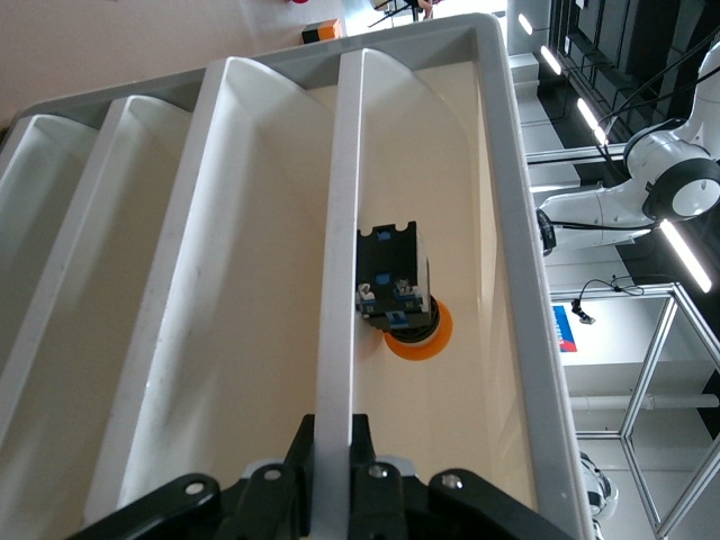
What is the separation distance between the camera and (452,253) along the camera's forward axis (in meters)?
0.298

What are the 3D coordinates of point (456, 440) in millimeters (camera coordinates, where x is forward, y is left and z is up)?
(296, -63, -113)

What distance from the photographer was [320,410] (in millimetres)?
139

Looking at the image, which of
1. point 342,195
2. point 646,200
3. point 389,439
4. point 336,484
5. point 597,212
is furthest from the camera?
point 597,212

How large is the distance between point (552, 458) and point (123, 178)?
23.5cm

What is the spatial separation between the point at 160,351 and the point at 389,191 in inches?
6.18

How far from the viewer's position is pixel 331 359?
145mm

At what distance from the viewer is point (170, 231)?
0.564 feet

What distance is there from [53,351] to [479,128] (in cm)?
21.6

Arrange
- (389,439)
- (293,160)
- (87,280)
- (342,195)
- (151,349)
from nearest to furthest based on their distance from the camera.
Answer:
(151,349)
(342,195)
(87,280)
(389,439)
(293,160)

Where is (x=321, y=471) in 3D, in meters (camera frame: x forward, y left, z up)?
(0.130, 0.013, -0.059)

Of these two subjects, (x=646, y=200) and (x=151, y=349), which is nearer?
(x=151, y=349)

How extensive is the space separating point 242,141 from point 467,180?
5.09 inches

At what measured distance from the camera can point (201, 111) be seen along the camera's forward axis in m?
0.200

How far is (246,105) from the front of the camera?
228 millimetres

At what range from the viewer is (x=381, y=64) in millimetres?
215

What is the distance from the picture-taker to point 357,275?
17.7 centimetres

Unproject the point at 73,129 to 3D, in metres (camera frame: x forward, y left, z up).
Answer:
(0.261, 0.175, 0.088)

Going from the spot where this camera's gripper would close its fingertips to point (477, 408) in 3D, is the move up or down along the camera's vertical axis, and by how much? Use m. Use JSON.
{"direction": "down", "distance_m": 0.031}

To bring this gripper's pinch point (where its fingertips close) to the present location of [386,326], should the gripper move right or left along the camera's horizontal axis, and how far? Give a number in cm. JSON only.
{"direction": "right", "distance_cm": 2.0}

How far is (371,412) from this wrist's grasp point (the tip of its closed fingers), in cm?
3.6

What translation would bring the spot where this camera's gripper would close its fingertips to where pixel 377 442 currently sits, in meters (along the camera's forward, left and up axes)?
(0.043, -0.017, -0.018)

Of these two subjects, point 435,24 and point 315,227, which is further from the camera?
point 315,227

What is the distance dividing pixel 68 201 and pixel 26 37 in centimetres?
11.6

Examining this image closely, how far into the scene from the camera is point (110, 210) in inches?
8.68

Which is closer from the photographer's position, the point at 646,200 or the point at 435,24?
the point at 435,24

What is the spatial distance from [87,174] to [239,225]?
0.084 m
